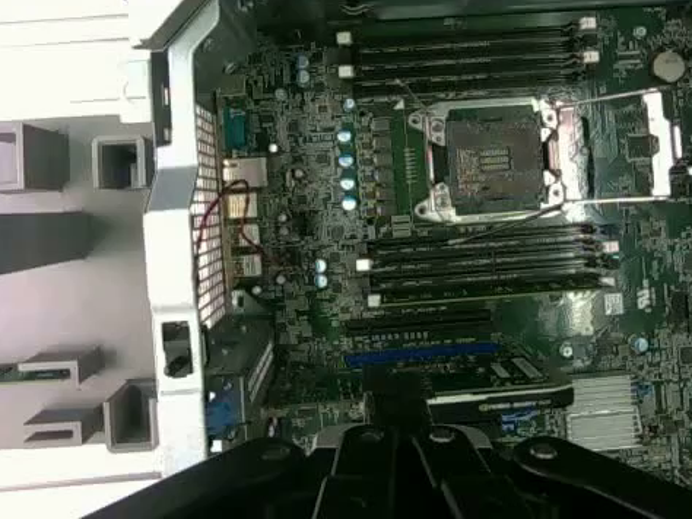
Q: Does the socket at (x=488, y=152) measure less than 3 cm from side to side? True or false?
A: False
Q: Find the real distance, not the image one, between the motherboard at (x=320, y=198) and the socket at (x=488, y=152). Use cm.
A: It comes to 10.7 cm.
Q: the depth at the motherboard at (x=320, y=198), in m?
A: I'd estimate 0.357 m.
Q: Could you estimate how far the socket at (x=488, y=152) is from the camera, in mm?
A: Maybe 358 mm.
